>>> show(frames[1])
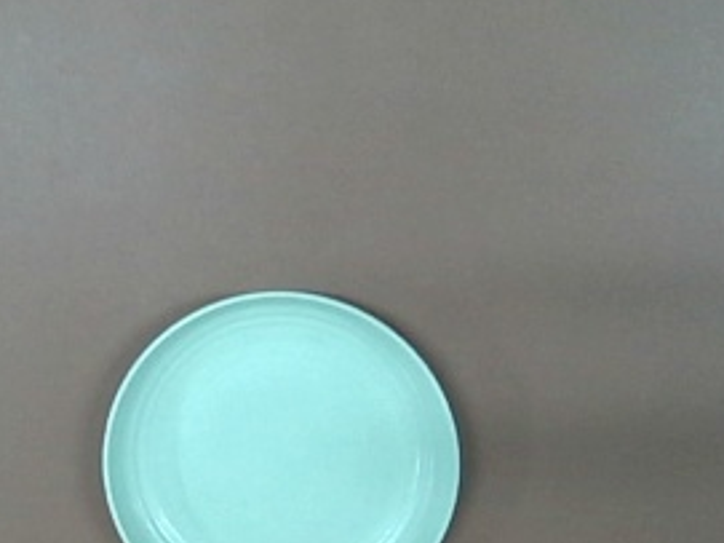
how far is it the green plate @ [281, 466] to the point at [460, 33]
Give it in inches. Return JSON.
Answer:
{"estimate_in": 10.3}
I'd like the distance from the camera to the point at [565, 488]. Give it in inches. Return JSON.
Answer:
{"estimate_in": 23.9}
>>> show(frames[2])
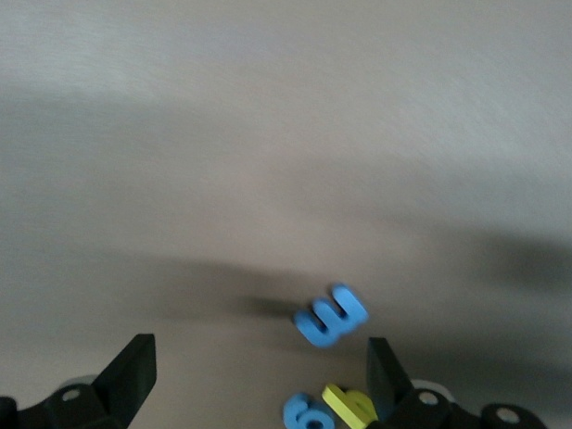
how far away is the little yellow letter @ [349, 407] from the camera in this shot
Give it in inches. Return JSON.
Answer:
{"estimate_in": 8.1}
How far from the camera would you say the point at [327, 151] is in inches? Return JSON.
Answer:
{"estimate_in": 7.3}
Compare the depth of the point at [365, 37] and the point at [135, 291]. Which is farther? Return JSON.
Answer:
{"estimate": "point at [135, 291]"}
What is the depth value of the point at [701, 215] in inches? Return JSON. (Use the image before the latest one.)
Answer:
{"estimate_in": 23.5}
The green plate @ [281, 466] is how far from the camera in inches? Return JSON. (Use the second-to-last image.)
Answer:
{"estimate_in": 23.4}
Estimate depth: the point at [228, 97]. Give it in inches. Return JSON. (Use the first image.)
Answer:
{"estimate_in": 22.7}
